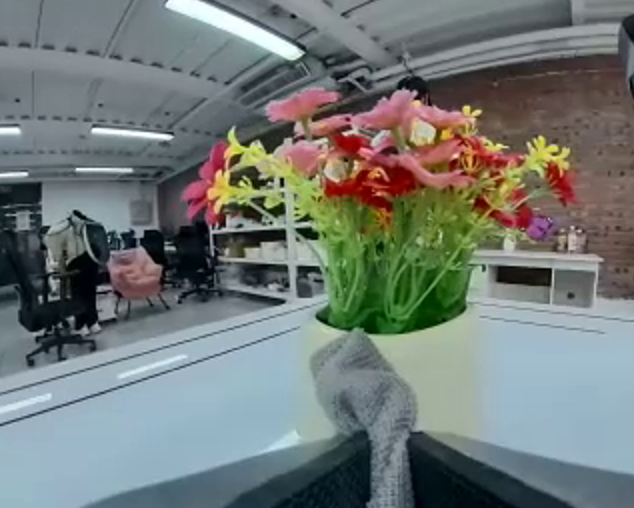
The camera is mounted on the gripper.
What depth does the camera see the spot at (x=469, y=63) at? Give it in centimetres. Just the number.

241.5

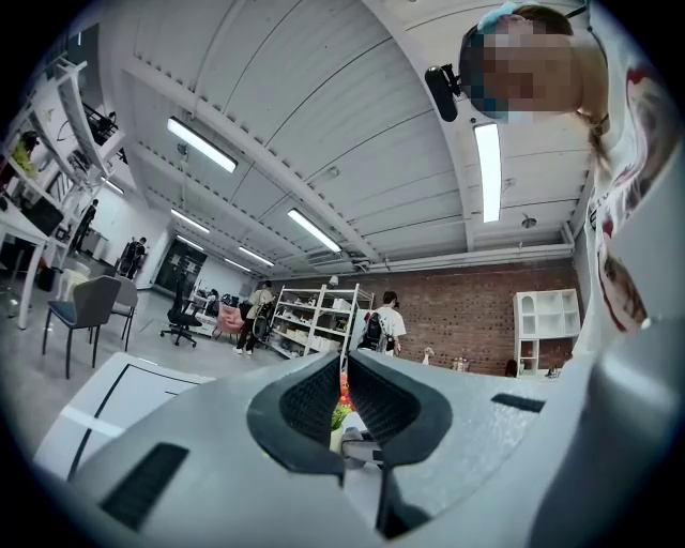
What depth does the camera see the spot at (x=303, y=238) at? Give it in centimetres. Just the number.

389.0

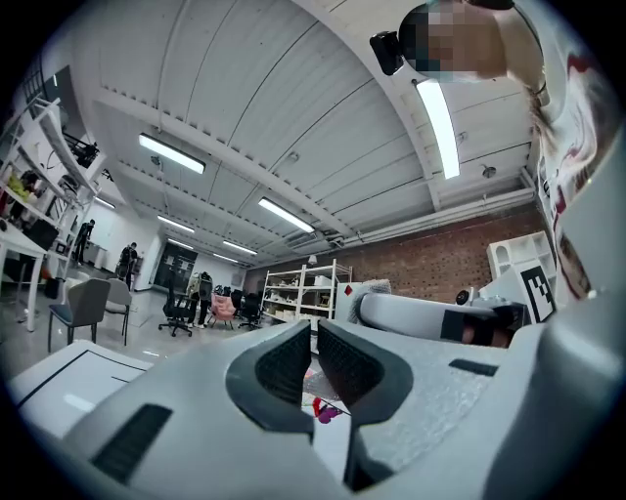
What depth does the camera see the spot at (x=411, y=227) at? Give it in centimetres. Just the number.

247.0

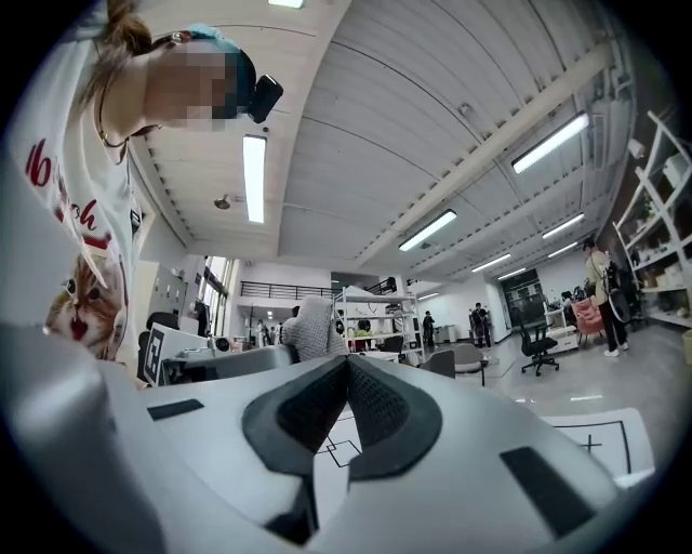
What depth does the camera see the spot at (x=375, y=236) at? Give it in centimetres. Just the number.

328.9

